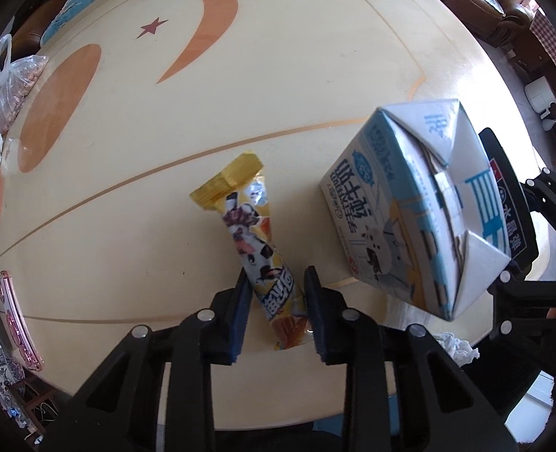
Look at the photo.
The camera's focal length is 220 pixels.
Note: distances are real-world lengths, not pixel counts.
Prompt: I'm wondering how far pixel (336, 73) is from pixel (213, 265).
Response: 15.2 cm

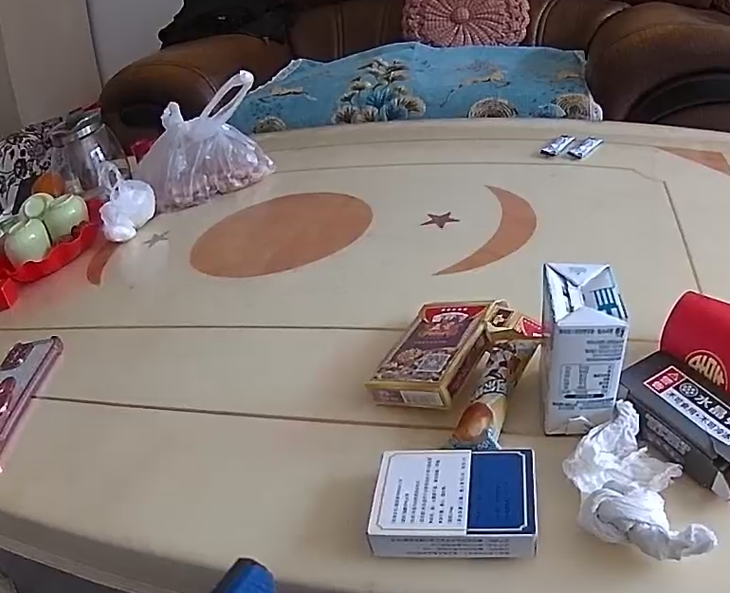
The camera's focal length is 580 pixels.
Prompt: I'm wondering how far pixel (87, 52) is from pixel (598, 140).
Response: 269.1 cm

